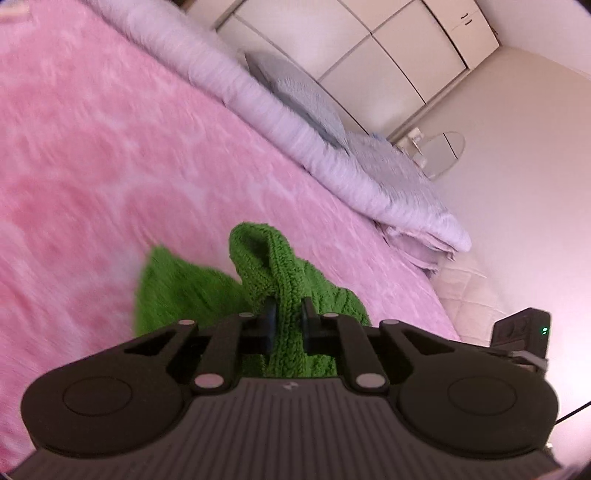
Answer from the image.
### Locate the rolled lilac quilt with one point.
(331,151)

